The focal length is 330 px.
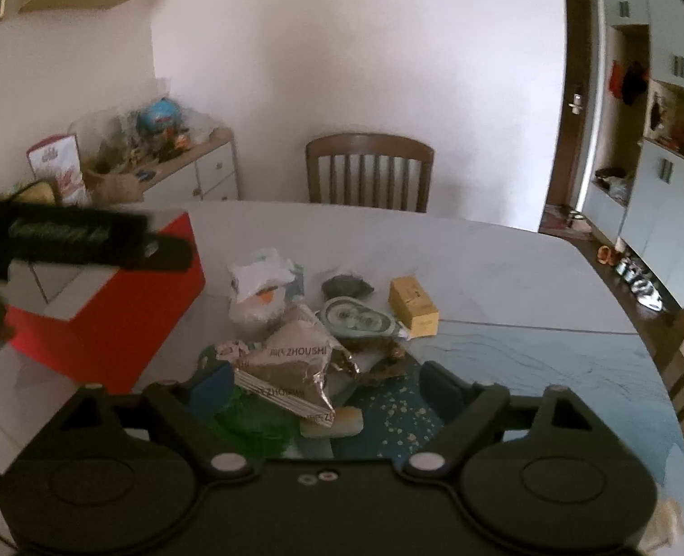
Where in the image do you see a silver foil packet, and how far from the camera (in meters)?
(291, 362), 0.245 meters

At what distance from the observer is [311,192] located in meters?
1.166

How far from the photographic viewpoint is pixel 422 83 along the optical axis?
1005mm

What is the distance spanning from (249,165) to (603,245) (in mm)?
2580

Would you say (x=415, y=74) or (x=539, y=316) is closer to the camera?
(x=539, y=316)

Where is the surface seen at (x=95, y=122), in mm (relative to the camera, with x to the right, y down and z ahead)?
(-748, -486, 742)

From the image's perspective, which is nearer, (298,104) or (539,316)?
(539,316)

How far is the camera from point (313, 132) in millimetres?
1157

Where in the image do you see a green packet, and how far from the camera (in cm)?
(250, 422), 25.0 cm

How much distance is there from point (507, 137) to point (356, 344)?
43.88 inches

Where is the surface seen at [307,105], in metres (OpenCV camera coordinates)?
(-0.121, -0.627, 1.102)

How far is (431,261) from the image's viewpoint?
1.520 feet

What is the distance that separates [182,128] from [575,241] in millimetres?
2689

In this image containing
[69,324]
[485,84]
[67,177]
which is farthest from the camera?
[485,84]

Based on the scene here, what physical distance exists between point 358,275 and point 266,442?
0.251 meters

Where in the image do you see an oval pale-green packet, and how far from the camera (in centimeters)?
(358, 319), 34.2 centimeters

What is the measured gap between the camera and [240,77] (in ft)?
3.458

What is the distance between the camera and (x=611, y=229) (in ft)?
6.432

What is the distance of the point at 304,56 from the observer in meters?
0.996

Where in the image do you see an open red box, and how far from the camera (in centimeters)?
(111, 314), 24.7 centimeters

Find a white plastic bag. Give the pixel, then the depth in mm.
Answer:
(259,290), 291 mm

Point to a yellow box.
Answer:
(412,306)

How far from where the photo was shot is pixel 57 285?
39.0cm
